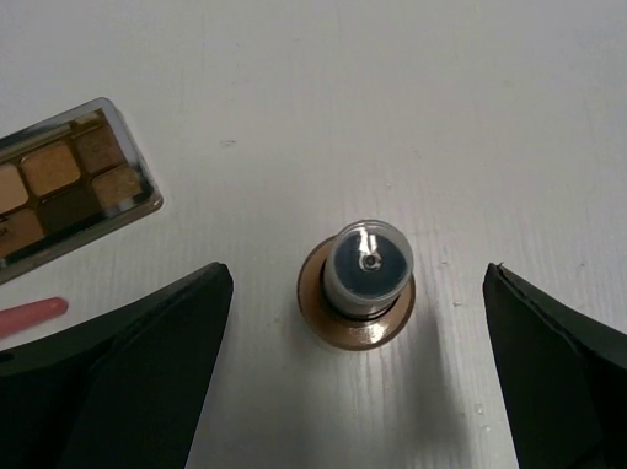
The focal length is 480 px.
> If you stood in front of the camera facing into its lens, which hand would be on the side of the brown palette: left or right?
right
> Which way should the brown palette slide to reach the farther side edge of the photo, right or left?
right
